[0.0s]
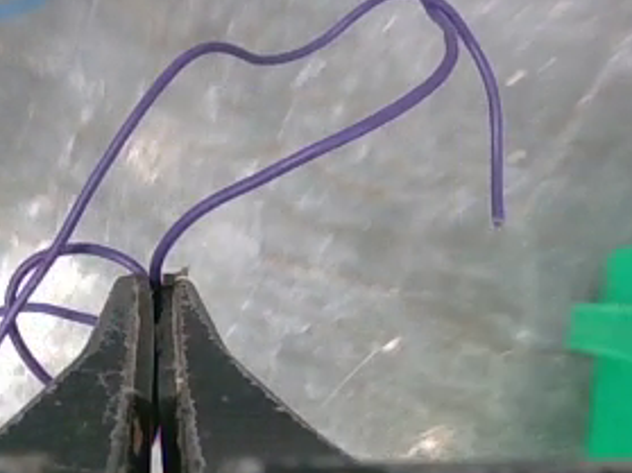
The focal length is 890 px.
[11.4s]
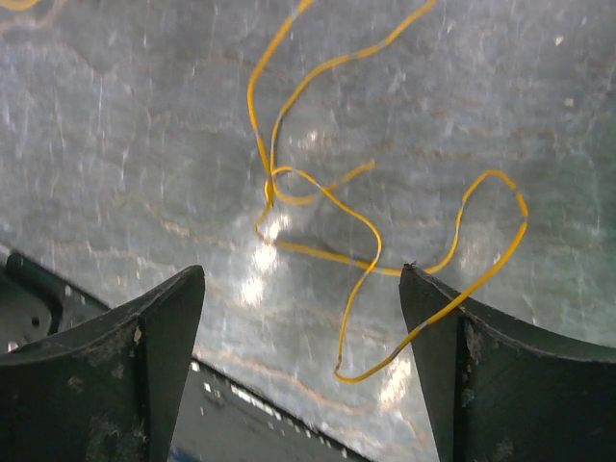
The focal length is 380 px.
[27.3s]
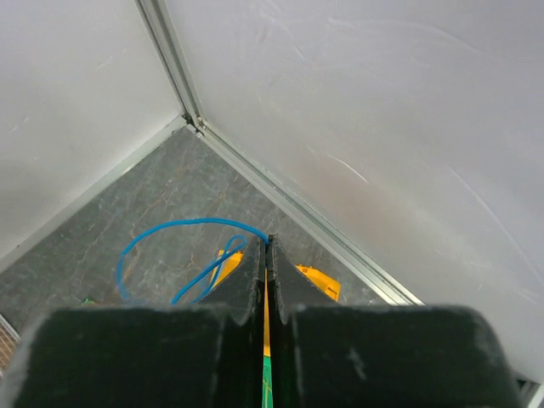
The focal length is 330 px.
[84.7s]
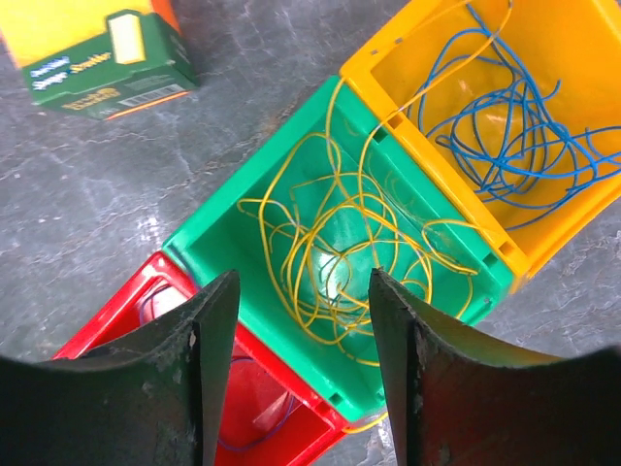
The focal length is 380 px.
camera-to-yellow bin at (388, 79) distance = 25 cm
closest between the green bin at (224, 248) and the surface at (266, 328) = the surface at (266, 328)
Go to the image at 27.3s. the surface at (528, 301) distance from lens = 34 cm
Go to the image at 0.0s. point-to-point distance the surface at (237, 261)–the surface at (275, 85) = 6 cm
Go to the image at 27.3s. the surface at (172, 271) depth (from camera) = 54 cm
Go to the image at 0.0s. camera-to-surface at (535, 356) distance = 30 cm
